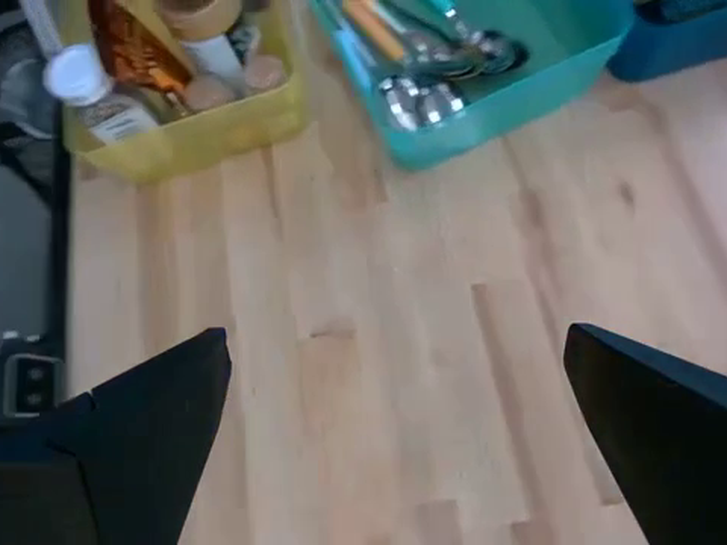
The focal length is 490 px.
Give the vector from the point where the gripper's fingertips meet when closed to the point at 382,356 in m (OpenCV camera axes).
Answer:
(0.003, 0.041, 0.242)

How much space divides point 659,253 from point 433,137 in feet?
0.582

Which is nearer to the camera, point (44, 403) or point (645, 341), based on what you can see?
point (645, 341)

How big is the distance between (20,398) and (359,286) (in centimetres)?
24.6

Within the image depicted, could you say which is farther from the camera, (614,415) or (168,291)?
(168,291)

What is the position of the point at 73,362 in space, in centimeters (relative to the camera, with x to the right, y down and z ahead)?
(-22.7, 7.1, 38.5)

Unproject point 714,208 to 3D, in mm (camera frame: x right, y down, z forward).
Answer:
(248, -46, 347)

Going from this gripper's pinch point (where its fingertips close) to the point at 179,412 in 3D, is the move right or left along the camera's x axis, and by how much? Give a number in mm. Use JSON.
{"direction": "left", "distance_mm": 41}

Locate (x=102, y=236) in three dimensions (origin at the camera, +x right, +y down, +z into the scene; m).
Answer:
(-0.222, -0.030, 0.417)

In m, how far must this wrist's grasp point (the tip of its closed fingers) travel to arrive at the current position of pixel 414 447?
0.242

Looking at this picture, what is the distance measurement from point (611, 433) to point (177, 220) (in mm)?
385

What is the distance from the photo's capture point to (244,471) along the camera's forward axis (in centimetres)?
34.1

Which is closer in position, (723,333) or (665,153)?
(723,333)

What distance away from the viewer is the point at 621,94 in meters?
0.386

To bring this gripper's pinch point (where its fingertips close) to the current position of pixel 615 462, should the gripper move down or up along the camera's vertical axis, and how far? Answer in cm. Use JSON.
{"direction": "down", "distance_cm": 1.7}

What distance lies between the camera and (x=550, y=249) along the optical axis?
0.356 meters

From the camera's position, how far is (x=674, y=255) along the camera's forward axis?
34.1cm

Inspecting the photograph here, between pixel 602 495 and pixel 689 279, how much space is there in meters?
0.156

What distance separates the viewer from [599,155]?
37.3 centimetres

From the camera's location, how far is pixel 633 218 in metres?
0.354

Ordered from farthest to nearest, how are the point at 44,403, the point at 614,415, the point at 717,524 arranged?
the point at 44,403
the point at 614,415
the point at 717,524

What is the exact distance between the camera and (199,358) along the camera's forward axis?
90mm

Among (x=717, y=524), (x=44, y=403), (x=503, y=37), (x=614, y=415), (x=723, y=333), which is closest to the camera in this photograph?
(x=717, y=524)

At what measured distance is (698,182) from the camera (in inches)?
13.96

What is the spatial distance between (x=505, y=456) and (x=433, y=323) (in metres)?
0.098

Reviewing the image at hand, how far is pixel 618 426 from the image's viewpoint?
0.297 ft
